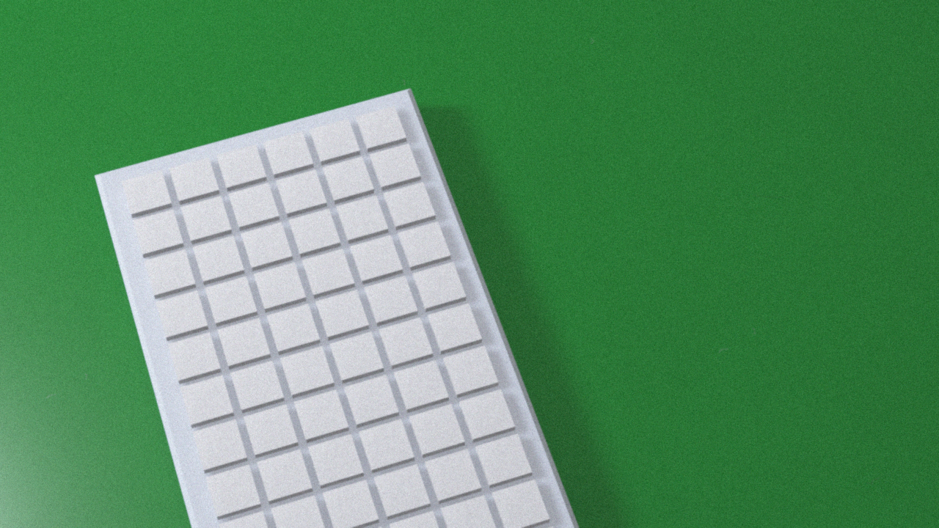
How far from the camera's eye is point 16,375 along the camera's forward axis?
762 mm

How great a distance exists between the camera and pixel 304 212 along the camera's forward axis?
0.780 meters

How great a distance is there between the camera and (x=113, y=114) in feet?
2.699

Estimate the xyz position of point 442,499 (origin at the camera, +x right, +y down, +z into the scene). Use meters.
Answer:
(-0.009, 0.083, 0.714)

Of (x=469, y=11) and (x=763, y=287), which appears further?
(x=469, y=11)

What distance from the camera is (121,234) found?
30.58 inches

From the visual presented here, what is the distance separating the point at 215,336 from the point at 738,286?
7.88 inches

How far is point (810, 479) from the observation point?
2.408 ft

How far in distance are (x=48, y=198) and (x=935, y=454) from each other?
357 mm

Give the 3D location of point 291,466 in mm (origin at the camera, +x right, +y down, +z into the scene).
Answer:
(-64, 72, 722)

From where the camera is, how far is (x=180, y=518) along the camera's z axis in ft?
2.398

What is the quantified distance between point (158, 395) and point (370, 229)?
4.04 inches

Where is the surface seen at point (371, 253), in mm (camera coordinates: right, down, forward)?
(-37, -4, 767)

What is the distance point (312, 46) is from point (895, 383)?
0.901ft

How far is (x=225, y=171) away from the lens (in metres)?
0.787

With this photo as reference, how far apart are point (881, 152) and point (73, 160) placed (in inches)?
12.73

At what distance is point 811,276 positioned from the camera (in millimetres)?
778

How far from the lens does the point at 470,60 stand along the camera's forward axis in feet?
2.734

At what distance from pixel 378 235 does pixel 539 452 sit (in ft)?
0.361

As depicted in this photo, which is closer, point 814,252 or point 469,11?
point 814,252
